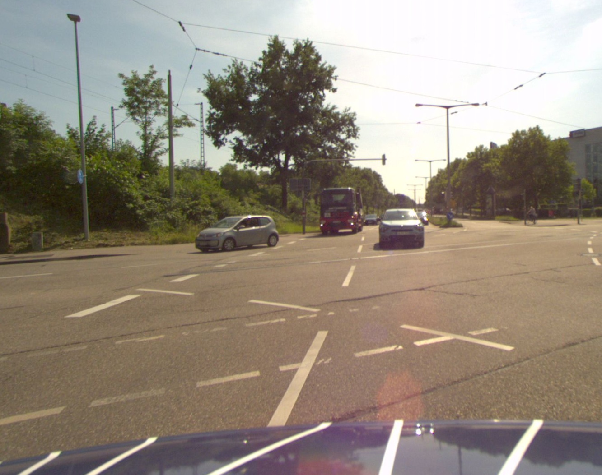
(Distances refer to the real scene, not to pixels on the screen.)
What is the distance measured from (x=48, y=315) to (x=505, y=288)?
314 inches

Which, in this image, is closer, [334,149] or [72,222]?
[72,222]

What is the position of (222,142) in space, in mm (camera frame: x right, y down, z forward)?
(-7510, -10051, 46015)

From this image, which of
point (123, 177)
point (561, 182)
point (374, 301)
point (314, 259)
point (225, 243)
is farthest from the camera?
point (561, 182)

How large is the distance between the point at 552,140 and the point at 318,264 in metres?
65.5

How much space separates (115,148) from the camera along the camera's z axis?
3142cm

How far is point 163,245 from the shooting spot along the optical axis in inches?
904

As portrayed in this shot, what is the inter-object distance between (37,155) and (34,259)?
25.2 ft

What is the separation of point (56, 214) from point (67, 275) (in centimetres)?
1106

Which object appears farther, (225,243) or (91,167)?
(91,167)

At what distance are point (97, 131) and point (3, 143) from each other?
5293 millimetres

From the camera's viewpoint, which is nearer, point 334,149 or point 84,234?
point 84,234

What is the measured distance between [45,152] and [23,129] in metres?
1.91

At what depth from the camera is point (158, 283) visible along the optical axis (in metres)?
10.9

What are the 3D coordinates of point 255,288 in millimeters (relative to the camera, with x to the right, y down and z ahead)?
(-816, 1070, 9318)

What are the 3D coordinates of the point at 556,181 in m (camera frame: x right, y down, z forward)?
(42.31, -9.12, 59.95)

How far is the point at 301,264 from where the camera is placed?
42.7ft

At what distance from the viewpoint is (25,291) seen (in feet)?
36.0

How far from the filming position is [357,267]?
11.6 metres

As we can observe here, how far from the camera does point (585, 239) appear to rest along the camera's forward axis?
1555 cm

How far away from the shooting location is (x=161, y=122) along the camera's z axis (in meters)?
34.1

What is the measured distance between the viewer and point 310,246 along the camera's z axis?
63.7 ft

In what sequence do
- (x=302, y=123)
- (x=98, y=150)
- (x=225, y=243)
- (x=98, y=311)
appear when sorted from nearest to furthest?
(x=98, y=311) < (x=225, y=243) < (x=98, y=150) < (x=302, y=123)
